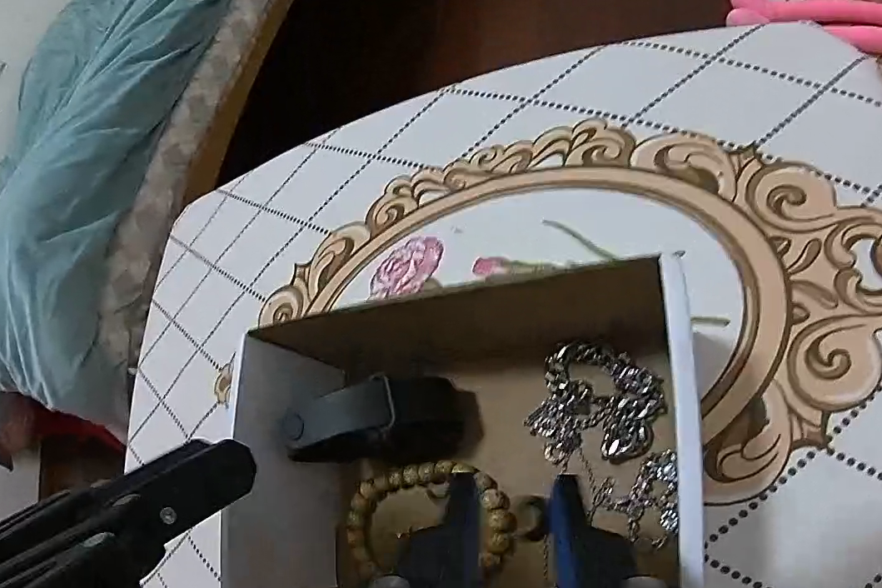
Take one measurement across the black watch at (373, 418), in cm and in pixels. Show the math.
Real span ≈ 7.8 cm
Edges: (284, 417), (467, 421)
Span in the image = √((467 − 284)² + (421 − 417)²) = 183 px
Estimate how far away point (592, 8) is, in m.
0.866
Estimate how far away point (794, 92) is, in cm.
20.6
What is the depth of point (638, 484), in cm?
19.1
